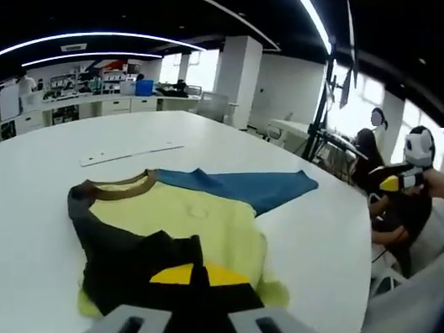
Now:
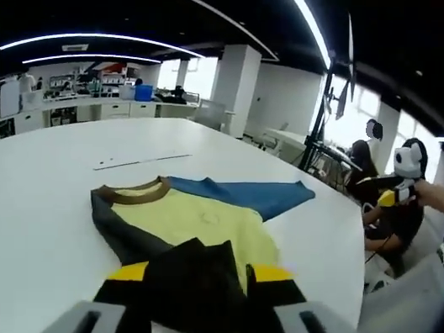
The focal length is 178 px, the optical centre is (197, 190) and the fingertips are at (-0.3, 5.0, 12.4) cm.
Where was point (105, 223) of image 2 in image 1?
[80, 220]
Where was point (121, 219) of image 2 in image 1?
[94, 216]
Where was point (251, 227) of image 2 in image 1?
[241, 222]
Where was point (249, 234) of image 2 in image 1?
[238, 229]
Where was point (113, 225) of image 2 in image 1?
[86, 223]
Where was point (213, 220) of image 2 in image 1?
[199, 215]
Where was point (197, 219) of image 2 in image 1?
[182, 214]
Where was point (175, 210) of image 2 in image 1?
[159, 205]
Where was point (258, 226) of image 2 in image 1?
[249, 221]
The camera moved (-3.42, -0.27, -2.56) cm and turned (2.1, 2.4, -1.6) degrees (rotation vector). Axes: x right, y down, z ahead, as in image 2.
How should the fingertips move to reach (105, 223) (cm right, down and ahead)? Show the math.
In image 1: (80, 220)
Lens distortion: too large to triangulate
Depth ~ 20.4 cm
Right of the camera ~ -11.8 cm
Down from the camera ~ 4.2 cm
From the fingertips = (right, down, depth) - fingertips = (-11.8, 4.2, 20.4) - (-0.3, 5.0, 12.4) = (-11.5, -0.8, 8.0) cm
Would the fingertips close on that exact spot? no
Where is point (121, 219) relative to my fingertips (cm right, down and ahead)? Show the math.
In image 1: (94, 216)
Lens distortion: too large to triangulate
Depth ~ 21.0 cm
Right of the camera ~ -9.7 cm
Down from the camera ~ 3.6 cm
From the fingertips = (right, down, depth) - fingertips = (-9.7, 3.6, 21.0) - (-0.3, 5.0, 12.4) = (-9.4, -1.4, 8.6) cm
Would the fingertips close on that exact spot? no
